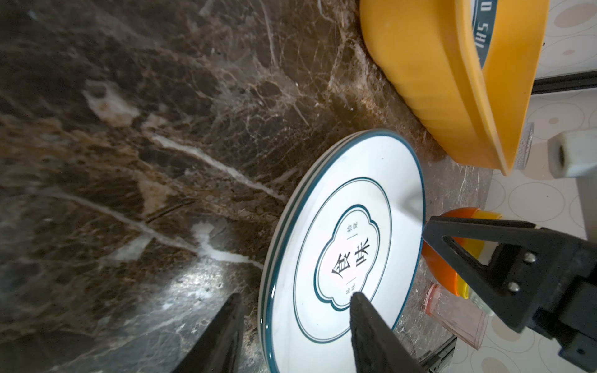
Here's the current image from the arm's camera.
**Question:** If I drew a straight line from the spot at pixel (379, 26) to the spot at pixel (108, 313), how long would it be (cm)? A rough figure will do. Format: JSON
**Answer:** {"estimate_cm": 21}

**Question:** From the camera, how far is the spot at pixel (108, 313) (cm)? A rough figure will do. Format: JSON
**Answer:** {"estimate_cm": 9}

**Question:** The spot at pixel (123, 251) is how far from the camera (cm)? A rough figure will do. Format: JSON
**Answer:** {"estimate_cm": 9}

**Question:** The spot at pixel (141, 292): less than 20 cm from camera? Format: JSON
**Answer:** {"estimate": true}

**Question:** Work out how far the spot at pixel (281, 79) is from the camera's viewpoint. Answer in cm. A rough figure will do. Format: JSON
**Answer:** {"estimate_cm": 13}

